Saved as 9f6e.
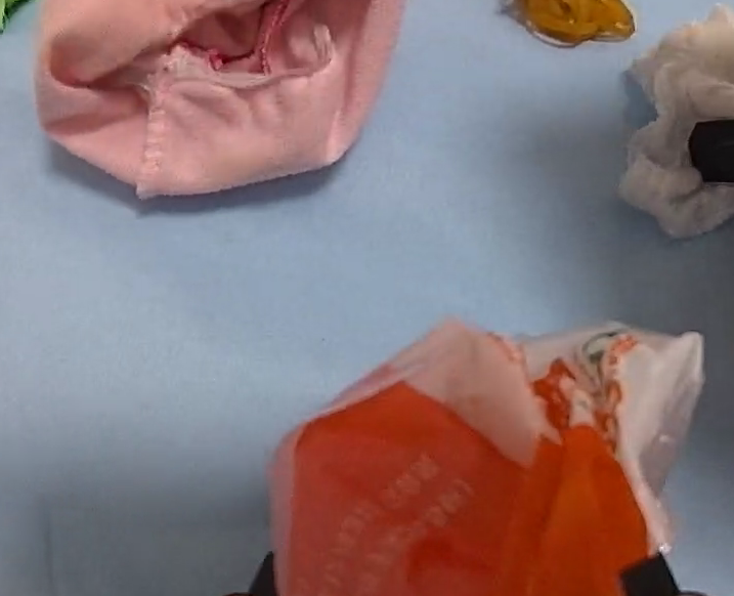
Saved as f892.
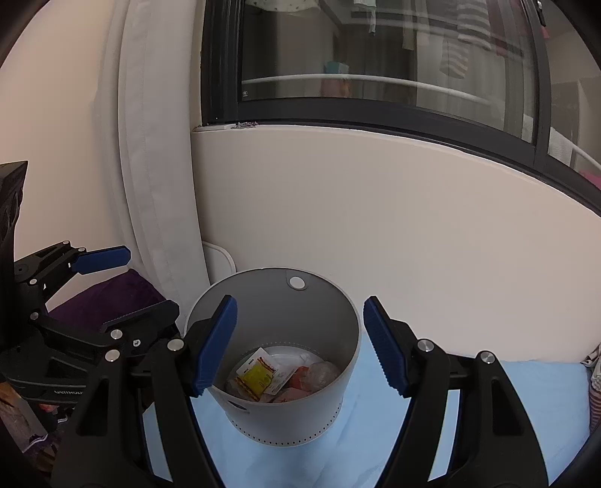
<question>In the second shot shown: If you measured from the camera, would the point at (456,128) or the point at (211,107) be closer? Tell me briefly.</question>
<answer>Going with the point at (456,128).</answer>
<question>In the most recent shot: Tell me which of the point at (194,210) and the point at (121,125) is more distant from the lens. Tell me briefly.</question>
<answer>The point at (194,210) is deeper.</answer>
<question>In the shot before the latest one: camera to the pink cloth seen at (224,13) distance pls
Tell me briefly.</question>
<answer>13.8 centimetres.</answer>
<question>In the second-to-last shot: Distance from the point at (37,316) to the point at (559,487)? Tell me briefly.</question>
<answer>Estimated: 13.1 centimetres.</answer>
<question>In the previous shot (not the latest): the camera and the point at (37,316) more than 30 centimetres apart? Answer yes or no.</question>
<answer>No.</answer>
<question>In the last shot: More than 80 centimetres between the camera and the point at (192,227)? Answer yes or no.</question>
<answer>No.</answer>
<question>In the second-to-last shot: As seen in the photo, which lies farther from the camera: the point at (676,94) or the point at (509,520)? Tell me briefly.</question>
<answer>The point at (676,94) is deeper.</answer>
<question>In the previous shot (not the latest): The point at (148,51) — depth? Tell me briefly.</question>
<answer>Approximately 13.5 centimetres.</answer>
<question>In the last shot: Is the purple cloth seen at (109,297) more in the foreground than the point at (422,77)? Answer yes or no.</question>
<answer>No.</answer>
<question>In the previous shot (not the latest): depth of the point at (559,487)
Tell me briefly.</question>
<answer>Maybe 7.0 centimetres.</answer>
